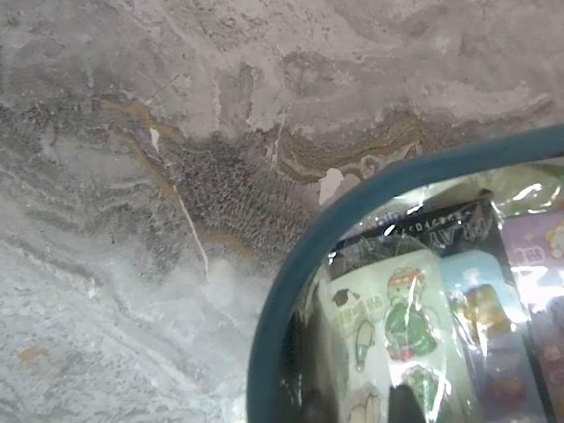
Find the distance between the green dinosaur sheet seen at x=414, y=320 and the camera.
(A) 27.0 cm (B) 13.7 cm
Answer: B
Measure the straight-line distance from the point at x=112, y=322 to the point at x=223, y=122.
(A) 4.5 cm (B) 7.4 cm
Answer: B
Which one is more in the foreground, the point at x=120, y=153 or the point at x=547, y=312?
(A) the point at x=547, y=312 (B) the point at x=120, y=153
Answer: A
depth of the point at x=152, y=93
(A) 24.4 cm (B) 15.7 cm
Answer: B
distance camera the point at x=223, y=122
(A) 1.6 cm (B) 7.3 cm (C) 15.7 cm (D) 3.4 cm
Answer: C
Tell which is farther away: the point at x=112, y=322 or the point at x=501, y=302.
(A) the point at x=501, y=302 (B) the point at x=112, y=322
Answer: B
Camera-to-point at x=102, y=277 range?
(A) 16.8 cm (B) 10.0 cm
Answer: A
